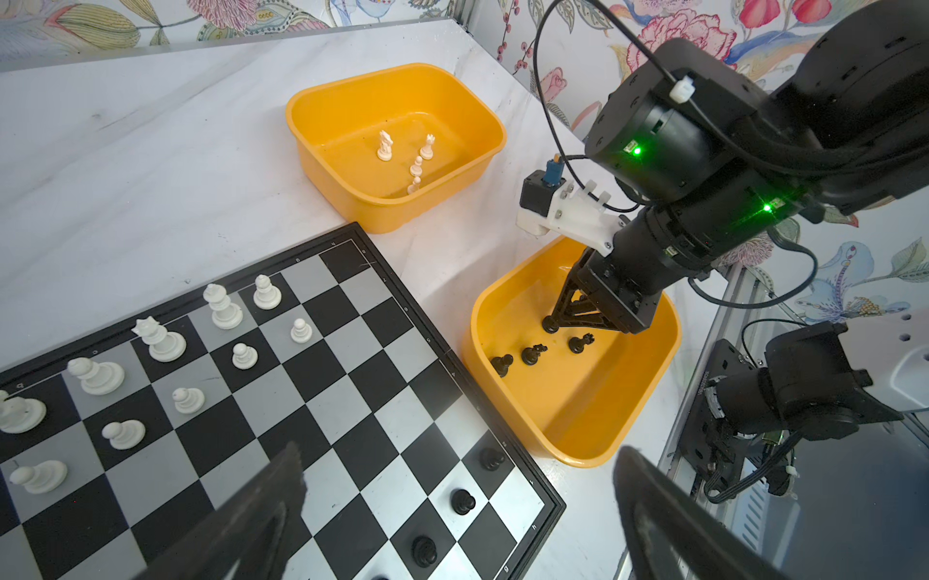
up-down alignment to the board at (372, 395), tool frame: 4 inches down.
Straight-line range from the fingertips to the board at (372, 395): 8 inches.
